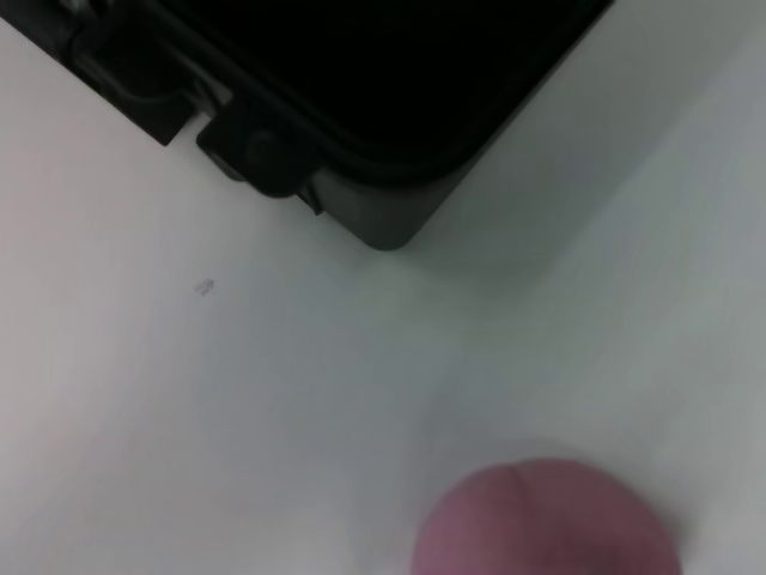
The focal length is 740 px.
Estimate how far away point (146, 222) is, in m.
0.219
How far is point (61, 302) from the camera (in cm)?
21.8
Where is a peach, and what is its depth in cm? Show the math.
Pixel: (545, 527)
Endpoints: (427, 517), (660, 517)
Size in pixels = 660 - 427 = 233 px
Physical size ~ 6.7 cm
Distance = focal length * physical size / size in pixels = 740 * 6.7 / 233 = 21.3 cm
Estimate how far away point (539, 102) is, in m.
0.220
